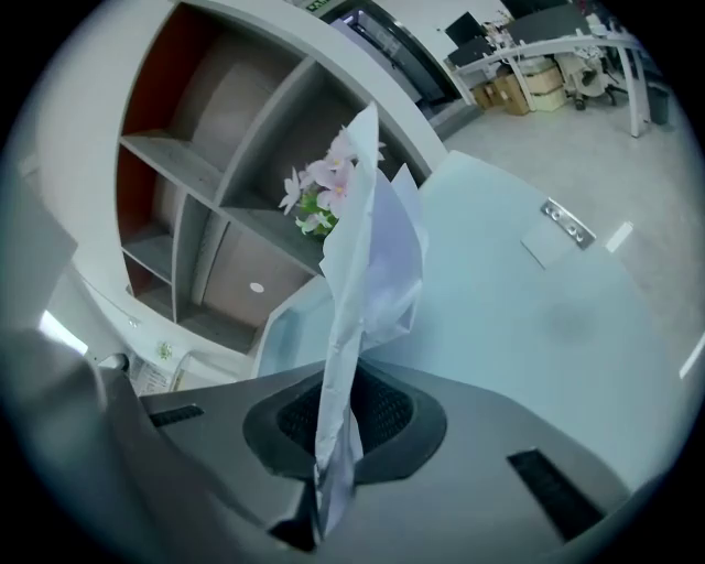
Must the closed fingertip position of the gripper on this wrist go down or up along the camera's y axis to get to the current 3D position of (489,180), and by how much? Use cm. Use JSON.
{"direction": "up", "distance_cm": 13.6}

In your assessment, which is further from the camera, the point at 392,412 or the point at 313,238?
the point at 313,238

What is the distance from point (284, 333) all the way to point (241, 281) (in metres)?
0.23

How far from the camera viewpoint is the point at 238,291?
0.49 meters

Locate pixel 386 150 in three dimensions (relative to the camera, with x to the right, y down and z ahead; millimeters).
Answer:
(42, -179, 202)

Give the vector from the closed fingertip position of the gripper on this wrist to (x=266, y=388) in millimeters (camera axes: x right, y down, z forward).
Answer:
(-34, -2, -45)

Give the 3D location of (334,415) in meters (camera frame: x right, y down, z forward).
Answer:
(-0.012, 0.076, 0.074)

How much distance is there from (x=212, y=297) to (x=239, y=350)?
0.24 m

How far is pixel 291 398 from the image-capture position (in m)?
0.06

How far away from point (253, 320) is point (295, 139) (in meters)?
0.65

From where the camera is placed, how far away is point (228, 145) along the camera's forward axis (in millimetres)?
211

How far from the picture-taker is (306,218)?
0.25 meters

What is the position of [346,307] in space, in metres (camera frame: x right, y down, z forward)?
(-0.005, 0.016, 0.079)

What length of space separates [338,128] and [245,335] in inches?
30.96

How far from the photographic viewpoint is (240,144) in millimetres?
150

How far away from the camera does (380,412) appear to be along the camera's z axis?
0.07 m

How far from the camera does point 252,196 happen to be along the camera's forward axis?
282mm

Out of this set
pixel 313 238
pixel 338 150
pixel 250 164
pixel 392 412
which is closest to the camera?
pixel 392 412

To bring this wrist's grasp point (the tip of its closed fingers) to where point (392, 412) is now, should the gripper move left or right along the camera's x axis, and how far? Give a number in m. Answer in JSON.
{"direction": "right", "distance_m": 0.024}

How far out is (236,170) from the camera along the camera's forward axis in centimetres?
17.4

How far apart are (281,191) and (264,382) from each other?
0.34 metres

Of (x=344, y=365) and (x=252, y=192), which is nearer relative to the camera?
(x=344, y=365)

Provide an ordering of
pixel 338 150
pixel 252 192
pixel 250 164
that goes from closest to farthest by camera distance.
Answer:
pixel 338 150
pixel 250 164
pixel 252 192

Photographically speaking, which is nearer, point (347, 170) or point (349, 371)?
point (349, 371)

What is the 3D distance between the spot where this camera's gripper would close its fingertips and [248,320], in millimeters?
685

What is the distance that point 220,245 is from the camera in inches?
14.62

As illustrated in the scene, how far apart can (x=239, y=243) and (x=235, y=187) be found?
20.5 centimetres
